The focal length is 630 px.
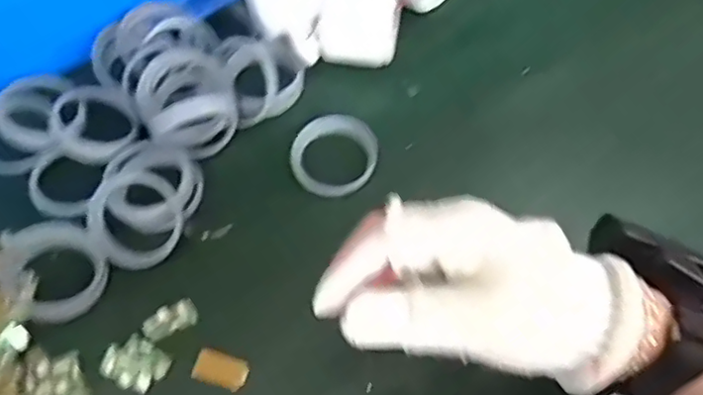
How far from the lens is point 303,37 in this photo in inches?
18.74

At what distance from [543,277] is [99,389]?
0.869 feet

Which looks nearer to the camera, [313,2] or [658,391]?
[658,391]

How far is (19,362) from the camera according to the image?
375 millimetres

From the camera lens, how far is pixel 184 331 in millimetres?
392

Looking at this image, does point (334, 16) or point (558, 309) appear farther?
point (334, 16)

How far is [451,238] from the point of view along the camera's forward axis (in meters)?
0.286

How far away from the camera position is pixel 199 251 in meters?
0.421

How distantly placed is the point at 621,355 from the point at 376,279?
0.115 meters

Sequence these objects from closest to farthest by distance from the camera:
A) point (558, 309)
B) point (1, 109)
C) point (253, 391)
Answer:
point (558, 309)
point (253, 391)
point (1, 109)

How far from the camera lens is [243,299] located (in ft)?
1.328

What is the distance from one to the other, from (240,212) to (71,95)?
153mm

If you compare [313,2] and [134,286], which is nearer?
[134,286]

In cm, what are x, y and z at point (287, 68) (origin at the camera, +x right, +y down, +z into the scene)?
(-4.9, -9.8, 48.6)

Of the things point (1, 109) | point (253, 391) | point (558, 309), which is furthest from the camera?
point (1, 109)

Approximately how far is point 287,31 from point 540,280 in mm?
287

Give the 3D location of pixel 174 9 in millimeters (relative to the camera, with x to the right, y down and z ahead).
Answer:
(-136, -144, 490)

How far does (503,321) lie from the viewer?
0.274 metres

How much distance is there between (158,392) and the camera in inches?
14.65

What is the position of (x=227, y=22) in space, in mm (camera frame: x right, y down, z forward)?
(-101, -142, 516)

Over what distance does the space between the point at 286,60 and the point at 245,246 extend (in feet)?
0.492

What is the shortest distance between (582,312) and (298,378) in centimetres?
17.9

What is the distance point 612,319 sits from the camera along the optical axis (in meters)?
0.276
